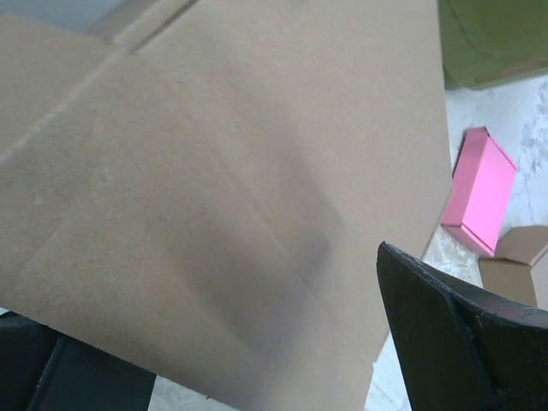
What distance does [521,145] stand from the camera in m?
0.497

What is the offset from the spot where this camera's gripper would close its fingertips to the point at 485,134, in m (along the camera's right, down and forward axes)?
(0.249, -0.110, 0.255)

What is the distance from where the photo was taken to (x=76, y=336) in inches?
2.82

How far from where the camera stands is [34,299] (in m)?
0.065

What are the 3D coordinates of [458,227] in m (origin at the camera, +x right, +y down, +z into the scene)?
(0.201, 0.019, 0.378)

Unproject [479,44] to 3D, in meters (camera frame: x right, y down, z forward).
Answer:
(0.190, -0.159, 0.318)

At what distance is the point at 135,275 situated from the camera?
81 mm

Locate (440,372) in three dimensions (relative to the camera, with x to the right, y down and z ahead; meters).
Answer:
(0.043, 0.044, 0.090)

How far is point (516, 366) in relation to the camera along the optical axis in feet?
0.201

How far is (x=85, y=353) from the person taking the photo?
0.253 feet

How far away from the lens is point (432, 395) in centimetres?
9.5

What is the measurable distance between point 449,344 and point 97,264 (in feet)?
0.287

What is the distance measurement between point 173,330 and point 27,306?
3.6 centimetres

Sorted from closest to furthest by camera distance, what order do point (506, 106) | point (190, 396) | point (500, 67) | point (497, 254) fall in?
point (190, 396), point (500, 67), point (497, 254), point (506, 106)

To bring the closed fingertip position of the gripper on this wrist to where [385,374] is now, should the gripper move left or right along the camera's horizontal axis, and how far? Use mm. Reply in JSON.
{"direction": "right", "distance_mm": 112}

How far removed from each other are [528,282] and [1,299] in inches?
19.04

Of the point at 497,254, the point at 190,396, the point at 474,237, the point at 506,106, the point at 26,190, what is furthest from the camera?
the point at 506,106

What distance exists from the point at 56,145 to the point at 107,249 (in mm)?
24

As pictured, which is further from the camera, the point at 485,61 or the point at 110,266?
the point at 485,61

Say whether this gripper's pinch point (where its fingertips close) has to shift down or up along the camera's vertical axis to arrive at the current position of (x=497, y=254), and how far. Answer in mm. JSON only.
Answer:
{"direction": "down", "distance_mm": 38}

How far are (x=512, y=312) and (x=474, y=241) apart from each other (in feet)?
1.198

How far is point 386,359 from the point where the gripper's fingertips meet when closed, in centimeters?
26.9

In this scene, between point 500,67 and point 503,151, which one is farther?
point 503,151

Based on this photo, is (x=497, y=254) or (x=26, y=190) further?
(x=497, y=254)

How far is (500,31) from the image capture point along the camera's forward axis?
297 millimetres

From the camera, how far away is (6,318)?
68 millimetres
